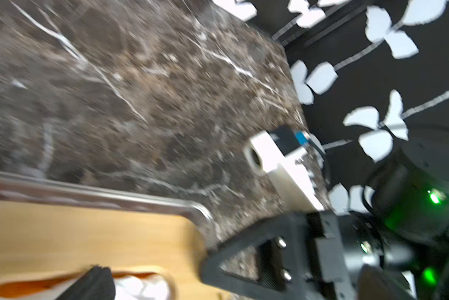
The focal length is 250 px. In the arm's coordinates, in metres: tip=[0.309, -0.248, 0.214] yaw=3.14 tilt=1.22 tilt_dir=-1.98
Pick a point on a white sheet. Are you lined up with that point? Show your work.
White sheet: at (137, 294)
Where the gripper would land, going straight down: (63, 294)
Offset right in the picture ≈ 0.012 m
Offset up in the picture ≈ -0.002 m
Picture right, in the arm's axes = (cos(yaw), sin(yaw)) = (cos(3.14), sin(3.14)) = (-1.000, 0.002)
Picture up, in the arm's axes = (-sin(yaw), cos(yaw)) = (-0.002, -1.000)
Move = offset right * picture right + offset up * picture up = 0.012 * (-1.000, 0.002) + (-0.002) * (-0.002, -1.000) = (-0.012, 0.002) m
Target = tip + move = (0.309, -0.248) + (-0.012, 0.002) = (0.297, -0.246) m
Length of the move = sqrt((-0.012)^2 + 0.002^2) = 0.012 m
Lined up (within 0.02 m)? 0.012 < 0.02, so yes
